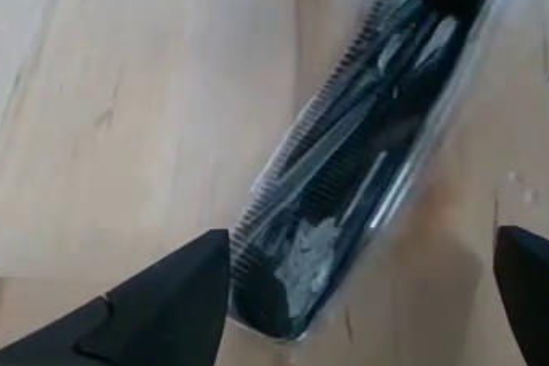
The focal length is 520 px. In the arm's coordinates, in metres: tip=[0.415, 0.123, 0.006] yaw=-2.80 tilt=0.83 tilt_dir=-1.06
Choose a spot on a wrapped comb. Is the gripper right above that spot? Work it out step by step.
Wrapped comb: pixel (353, 157)
Going straight down, the gripper lands at: (373, 253)
Gap right in the image ≈ -0.003 m
Gap up in the image ≈ 0.023 m
Image right, in the arm's axes = (cos(yaw), sin(yaw)) = (cos(-2.80), sin(-2.80)) = (-0.942, -0.335)
Image up, in the arm's axes = (-sin(yaw), cos(yaw)) = (0.335, -0.942)
Move = gap right · image right + gap up · image up = -0.003 · (-0.942, -0.335) + 0.023 · (0.335, -0.942) = (0.011, -0.021) m
Target = tip + move = (0.415, 0.123) + (0.011, -0.021) = (0.426, 0.102) m
Length of the move = √(0.011² + (-0.021)²) = 0.024 m
Lined up (within 0.02 m)? 0.024 ≥ 0.02, so no
